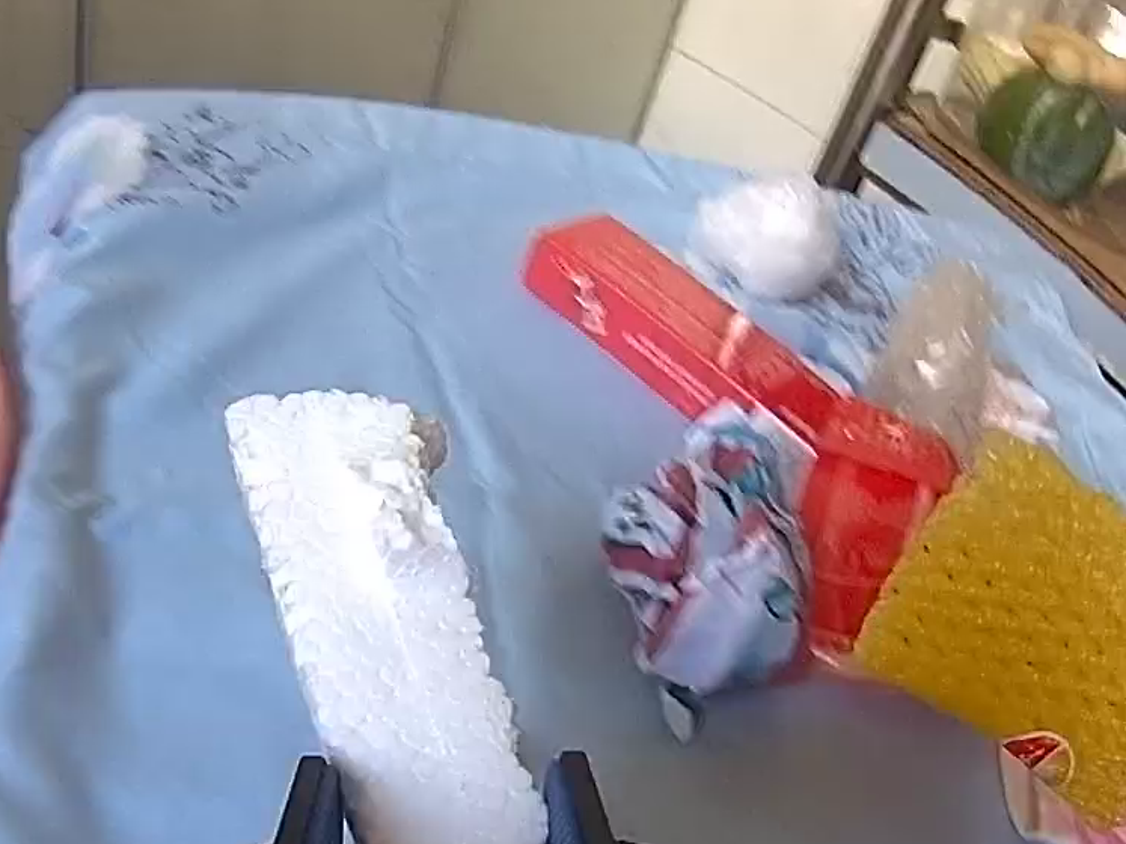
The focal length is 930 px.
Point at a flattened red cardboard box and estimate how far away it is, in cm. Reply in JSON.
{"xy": [727, 374], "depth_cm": 29.7}
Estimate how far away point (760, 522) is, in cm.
21.3
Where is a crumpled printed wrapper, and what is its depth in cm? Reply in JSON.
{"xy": [704, 555], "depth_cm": 21.4}
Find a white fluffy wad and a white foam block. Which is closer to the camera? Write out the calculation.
White fluffy wad: pixel (764, 238), depth ≈ 35.3 cm
White foam block: pixel (395, 675), depth ≈ 12.7 cm
Compare the depths: 12.7 < 35.3
Closer to the camera: white foam block
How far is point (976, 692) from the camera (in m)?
0.160
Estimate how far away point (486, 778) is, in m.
0.120
